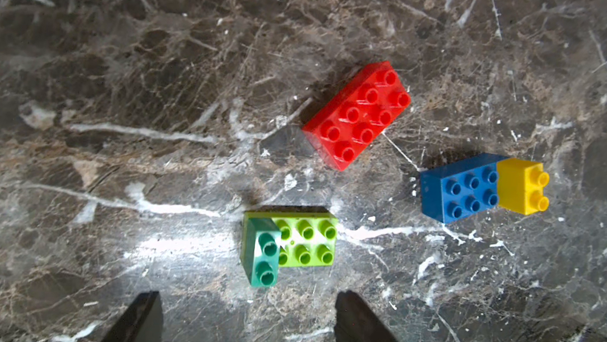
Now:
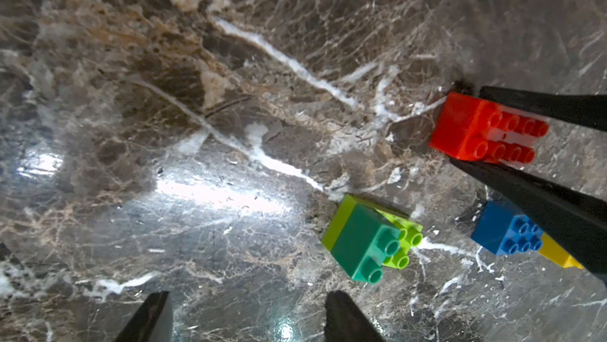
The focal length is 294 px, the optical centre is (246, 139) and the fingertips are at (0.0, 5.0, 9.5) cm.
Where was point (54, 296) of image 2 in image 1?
out of view
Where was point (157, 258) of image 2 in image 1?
[93, 310]
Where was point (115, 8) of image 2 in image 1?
out of view
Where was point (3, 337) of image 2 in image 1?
out of view
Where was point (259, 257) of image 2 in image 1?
[185, 288]
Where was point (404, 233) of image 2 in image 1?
[290, 231]
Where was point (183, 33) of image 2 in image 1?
[49, 143]
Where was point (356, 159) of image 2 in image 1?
[240, 181]
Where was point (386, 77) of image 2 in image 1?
[234, 109]
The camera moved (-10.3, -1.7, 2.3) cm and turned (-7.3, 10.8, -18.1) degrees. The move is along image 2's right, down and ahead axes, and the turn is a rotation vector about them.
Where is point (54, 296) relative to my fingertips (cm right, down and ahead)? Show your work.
In image 1: out of view, so can't triangulate
Depth: about 12.8 cm
Right of the camera: about -8.4 cm
Down from the camera: about 6.4 cm
From the fingertips = (right, down, depth) - fingertips = (-8.4, 6.4, 12.8) - (0.0, 5.0, 9.5) = (-8.4, 1.4, 3.3) cm
Is that point where the fingertips would close? no
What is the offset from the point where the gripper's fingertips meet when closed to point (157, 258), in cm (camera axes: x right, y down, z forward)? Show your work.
In image 1: (93, 310)
Lens distortion: small
Without the rotation = (93, 310) rotated by (7.3, -10.8, 18.1) degrees = (-20, 216)
Shift in x = -20 - 157 = -177 px
Pixels from centre = -20 - 246 = -266 px
Depth = (focal length * move right - pixels from centre * move ahead) / shift = (294 * (-10.3) - (-266) * 2.3) / (-177) = (-3028.2 - (-611.8)) / (-177) = -2416.4 / (-177) = 13.7 cm
Right of the camera: about -4.2 cm
Down from the camera: about 5.2 cm
From the fingertips = (right, down, depth) - fingertips = (-4.2, 5.2, 13.7) - (0.0, 5.0, 9.5) = (-4.2, 0.2, 4.2) cm
Is that point where the fingertips would close? no
